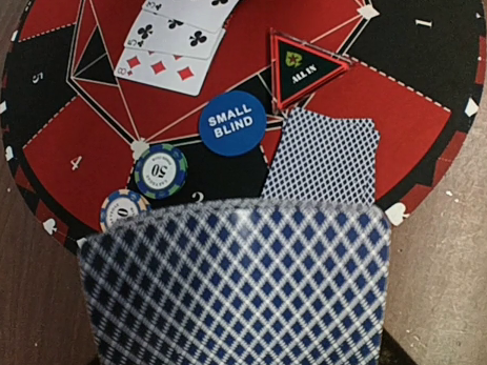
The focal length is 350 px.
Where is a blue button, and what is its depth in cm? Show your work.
Location: (234, 120)
Edges: (199, 124), (266, 124)
Size in pixels = 266 − 199 = 67 px
Actual size ≈ 4.8 cm
Depth = focal length × actual size / size in pixels = 350 × 4.8 / 67 = 25.1 cm
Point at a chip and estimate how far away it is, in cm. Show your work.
Location: (161, 167)
Edges: (160, 144), (160, 199)
Size in pixels = 199 − 144 = 55 px
Actual size ≈ 3.9 cm
Depth = focal length × actual size / size in pixels = 350 × 3.9 / 55 = 24.8 cm
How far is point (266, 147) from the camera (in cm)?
23.9
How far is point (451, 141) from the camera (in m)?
0.214
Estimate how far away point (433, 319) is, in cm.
18.5
